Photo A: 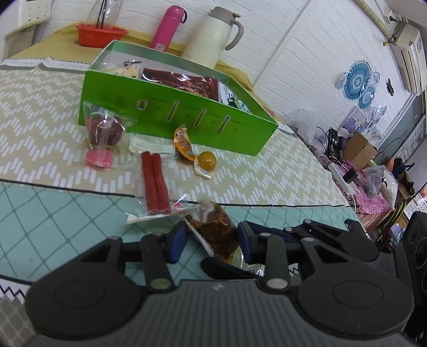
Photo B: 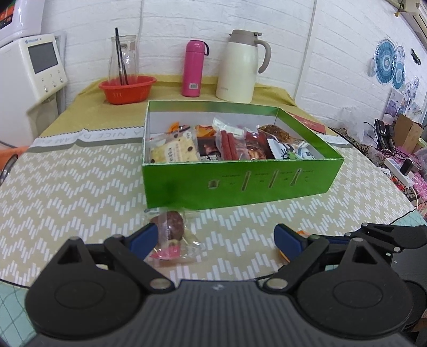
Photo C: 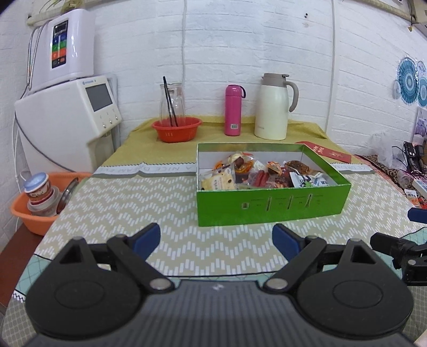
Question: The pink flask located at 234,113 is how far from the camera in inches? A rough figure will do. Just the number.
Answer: 29

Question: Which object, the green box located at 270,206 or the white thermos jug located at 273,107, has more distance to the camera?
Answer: white thermos jug

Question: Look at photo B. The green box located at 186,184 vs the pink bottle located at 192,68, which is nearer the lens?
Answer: green box

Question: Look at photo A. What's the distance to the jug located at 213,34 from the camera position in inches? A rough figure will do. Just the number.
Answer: 21

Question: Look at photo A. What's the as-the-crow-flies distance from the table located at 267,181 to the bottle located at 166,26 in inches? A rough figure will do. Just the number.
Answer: 24

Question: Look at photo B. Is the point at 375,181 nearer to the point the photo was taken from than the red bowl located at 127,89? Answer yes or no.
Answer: Yes.

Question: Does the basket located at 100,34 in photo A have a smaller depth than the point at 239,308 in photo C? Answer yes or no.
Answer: No.

